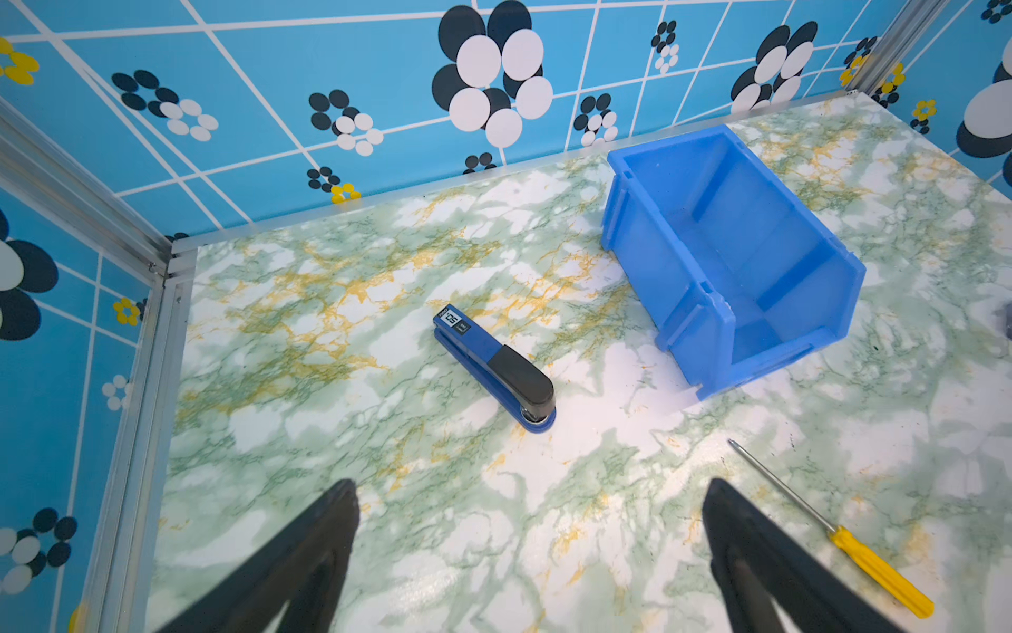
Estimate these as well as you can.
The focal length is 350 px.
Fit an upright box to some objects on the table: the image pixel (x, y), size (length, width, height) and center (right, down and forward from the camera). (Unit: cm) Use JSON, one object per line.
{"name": "yellow screwdriver", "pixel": [896, 584], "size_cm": [17.5, 1.8, 1.6], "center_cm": [26.1, 16.3, 30.1]}
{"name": "blue stapler", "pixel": [521, 387], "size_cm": [14.0, 3.3, 5.8], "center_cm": [-1.2, 4.4, 34.1]}
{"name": "blue plastic bin", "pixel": [737, 279], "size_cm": [23.4, 16.5, 11.1], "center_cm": [21.3, -5.7, 36.5]}

